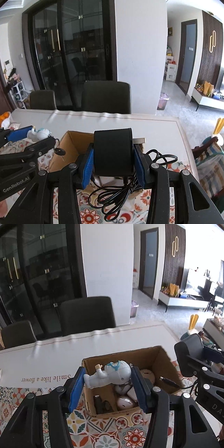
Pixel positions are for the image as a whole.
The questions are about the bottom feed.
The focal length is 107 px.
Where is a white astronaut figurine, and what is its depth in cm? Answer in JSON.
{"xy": [109, 376], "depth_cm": 10.1}
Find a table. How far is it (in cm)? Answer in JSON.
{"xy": [54, 357], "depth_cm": 46.3}
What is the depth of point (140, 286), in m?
3.160
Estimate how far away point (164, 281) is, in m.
1.970
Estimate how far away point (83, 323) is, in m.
0.709
